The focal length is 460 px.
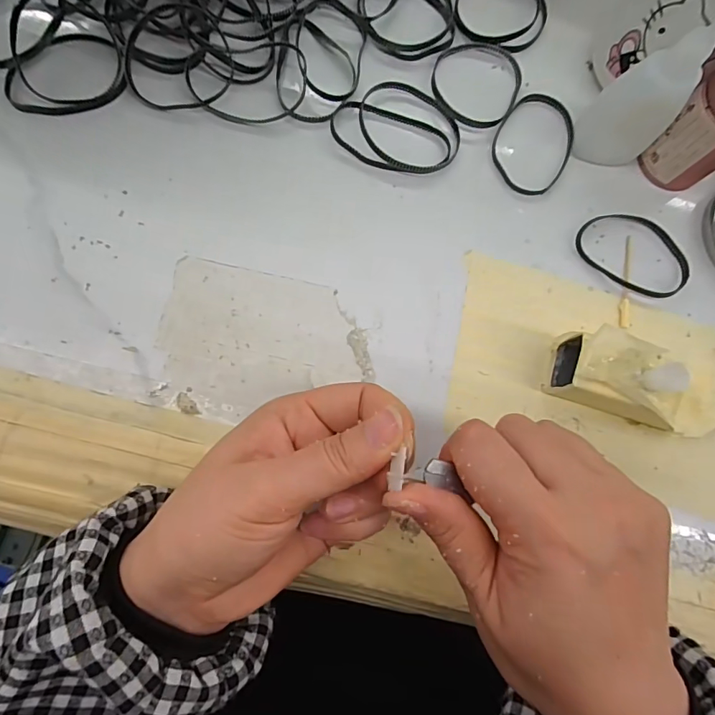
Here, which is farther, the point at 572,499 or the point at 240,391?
the point at 240,391

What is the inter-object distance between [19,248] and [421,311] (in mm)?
224

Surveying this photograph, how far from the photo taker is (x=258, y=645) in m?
0.206

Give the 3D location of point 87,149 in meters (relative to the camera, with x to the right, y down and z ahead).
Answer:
(-0.155, -0.120, 0.266)

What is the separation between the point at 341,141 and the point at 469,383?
162 millimetres

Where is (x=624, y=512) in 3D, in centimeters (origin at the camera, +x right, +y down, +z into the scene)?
(9.3, 5.4, 16.0)

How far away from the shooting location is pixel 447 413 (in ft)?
0.846

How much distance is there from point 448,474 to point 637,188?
245 millimetres

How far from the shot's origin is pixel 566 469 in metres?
0.170

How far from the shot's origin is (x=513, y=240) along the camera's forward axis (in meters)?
0.281

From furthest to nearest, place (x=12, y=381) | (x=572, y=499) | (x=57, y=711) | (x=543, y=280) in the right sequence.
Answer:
(x=543, y=280) → (x=12, y=381) → (x=57, y=711) → (x=572, y=499)

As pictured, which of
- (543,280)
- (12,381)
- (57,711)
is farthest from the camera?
(543,280)

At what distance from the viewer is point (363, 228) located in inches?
10.70

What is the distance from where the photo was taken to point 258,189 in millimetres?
272

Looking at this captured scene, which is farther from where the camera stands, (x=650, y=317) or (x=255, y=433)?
(x=650, y=317)

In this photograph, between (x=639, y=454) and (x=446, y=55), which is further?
(x=446, y=55)

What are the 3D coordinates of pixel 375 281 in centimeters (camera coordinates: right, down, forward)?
(1.1, -4.4, 26.7)

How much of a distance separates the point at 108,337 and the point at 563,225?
0.893 feet

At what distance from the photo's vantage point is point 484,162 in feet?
0.935

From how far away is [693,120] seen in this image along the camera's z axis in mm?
255

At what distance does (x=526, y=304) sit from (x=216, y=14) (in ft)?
0.833

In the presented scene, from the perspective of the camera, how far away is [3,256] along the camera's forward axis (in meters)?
0.250

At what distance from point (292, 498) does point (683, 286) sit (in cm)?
26.8
